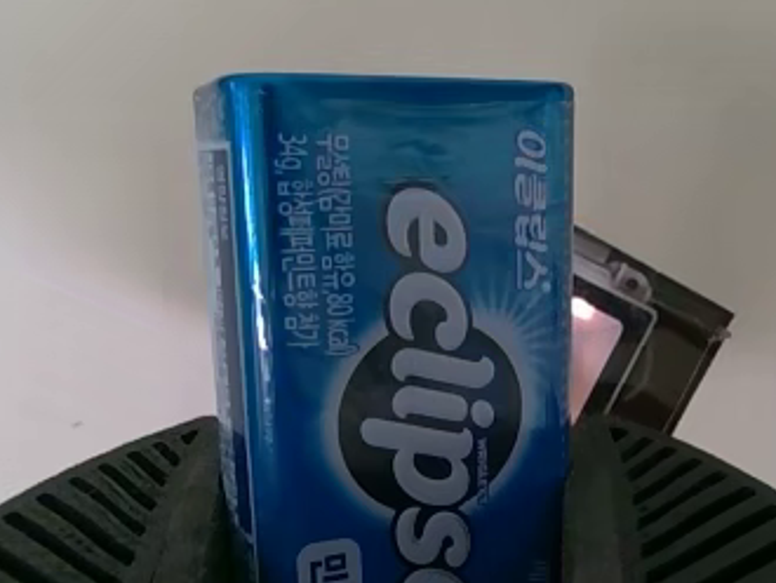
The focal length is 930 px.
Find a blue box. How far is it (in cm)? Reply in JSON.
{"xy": [384, 212], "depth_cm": 9.1}
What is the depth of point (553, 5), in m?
0.166
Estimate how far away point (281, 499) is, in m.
0.092
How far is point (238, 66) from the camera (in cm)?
17.3
